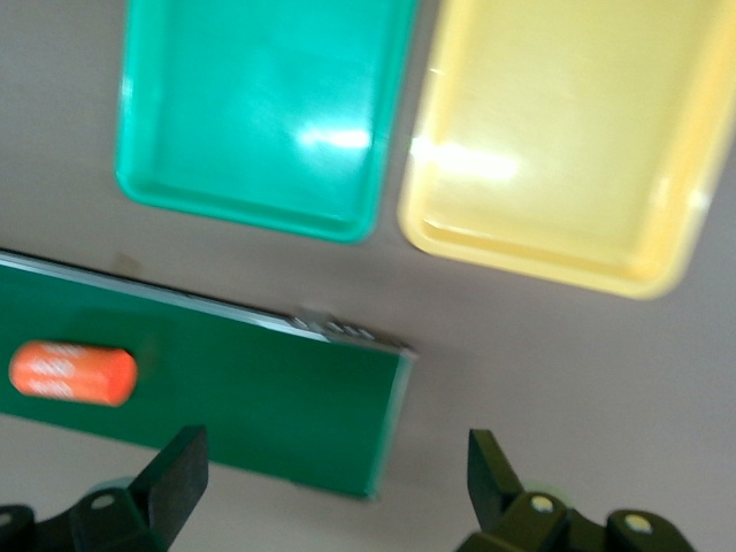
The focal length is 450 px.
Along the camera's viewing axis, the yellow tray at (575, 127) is 416 millimetres out.
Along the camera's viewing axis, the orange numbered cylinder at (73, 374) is 365 millimetres out.
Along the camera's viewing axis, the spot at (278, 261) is 456 millimetres out.
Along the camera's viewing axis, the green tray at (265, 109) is 429 millimetres out.
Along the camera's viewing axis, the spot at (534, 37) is 403 millimetres out.
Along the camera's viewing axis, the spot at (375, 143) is 419 millimetres out.
